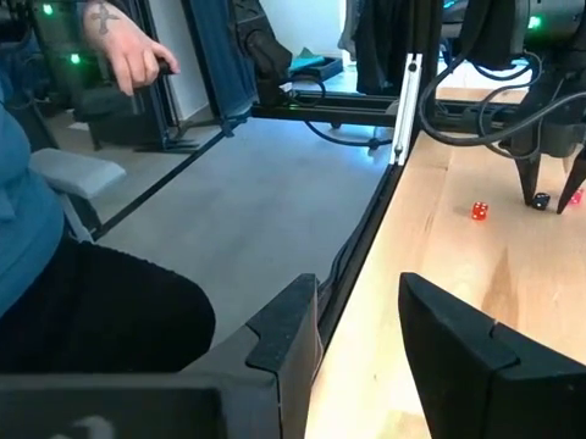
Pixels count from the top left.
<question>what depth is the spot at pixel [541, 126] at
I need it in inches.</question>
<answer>11.9 inches</answer>
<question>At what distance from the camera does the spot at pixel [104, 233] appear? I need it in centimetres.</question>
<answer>191.2 centimetres</answer>
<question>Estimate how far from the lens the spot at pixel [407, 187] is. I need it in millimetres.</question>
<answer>457 millimetres</answer>
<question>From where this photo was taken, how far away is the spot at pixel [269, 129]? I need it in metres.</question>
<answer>2.642 metres</answer>
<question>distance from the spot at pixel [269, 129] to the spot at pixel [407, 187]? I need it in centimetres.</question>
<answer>227.3 centimetres</answer>
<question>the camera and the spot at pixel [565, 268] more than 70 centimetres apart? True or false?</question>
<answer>false</answer>
